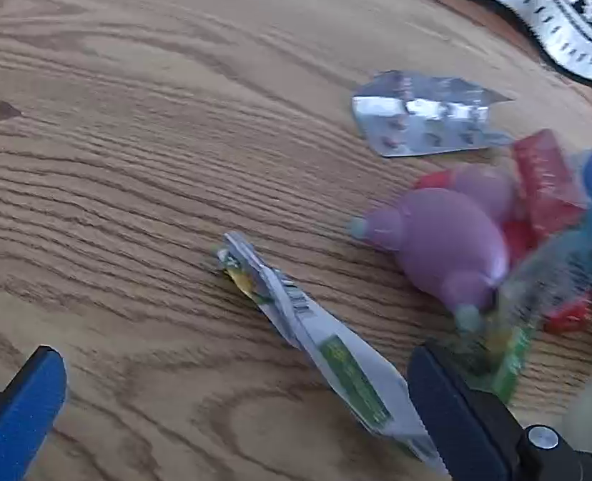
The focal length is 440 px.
Comparing how far the spot at pixel 282,357 and the spot at pixel 47,11 are from the camera, the farther is the spot at pixel 47,11.
Measured from the camera, the spot at pixel 259,278 is 14 cm away.
The spot at pixel 301,209 lies at roughly 18 cm from the camera.
Of the two, the spot at pixel 405,226 and the spot at pixel 535,438, the farther is the spot at pixel 405,226.
The range from the camera to the spot at pixel 542,209 is 15 cm.
The real-world distance between the spot at pixel 542,209 and the spot at pixel 535,438 is approximately 10 cm.
